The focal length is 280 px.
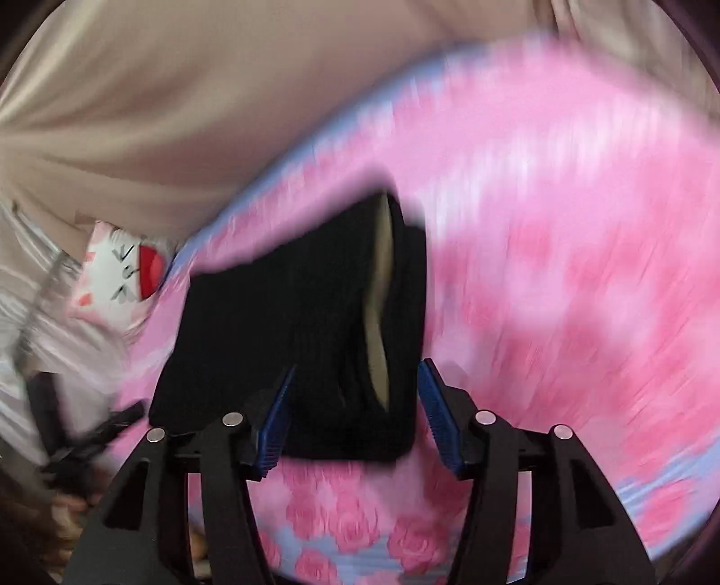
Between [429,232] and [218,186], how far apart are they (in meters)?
0.571

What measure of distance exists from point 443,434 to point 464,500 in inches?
2.77

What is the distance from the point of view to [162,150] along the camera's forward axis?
0.418 meters

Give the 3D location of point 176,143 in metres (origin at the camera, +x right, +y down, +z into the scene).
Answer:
(-0.363, -0.301, 0.411)

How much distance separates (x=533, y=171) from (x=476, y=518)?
0.814 feet

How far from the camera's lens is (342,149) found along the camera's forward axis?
0.444 meters

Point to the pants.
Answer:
(292, 337)

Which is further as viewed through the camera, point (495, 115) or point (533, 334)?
point (495, 115)

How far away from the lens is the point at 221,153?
468 millimetres

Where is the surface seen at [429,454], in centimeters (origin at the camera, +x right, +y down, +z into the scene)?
(3.9, 8.9, 13.3)

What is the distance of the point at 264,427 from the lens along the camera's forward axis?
3.02 inches

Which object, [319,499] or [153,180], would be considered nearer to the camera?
[319,499]

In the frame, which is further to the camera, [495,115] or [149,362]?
[149,362]

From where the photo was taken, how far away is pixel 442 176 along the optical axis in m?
0.256

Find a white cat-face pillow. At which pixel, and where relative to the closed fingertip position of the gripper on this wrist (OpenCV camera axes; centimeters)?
(121,274), offset (-73.6, -9.8, 50.7)

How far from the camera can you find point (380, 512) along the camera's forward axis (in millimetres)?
125

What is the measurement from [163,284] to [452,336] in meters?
0.945

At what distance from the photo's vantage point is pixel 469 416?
0.079m

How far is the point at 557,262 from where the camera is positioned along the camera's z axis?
145 millimetres
